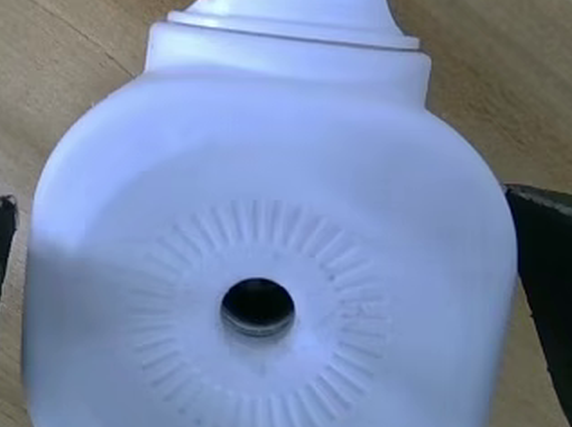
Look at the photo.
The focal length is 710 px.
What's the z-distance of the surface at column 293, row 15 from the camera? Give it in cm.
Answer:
8.5
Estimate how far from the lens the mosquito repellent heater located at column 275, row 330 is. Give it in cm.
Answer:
9.0
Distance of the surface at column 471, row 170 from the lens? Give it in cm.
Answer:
8.5
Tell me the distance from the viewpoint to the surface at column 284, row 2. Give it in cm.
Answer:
8.5
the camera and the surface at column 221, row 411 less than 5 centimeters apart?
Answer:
no
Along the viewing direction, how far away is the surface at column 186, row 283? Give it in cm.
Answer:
8.3
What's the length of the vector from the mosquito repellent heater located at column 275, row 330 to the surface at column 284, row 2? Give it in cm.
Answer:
4.1
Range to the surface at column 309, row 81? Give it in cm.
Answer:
8.2
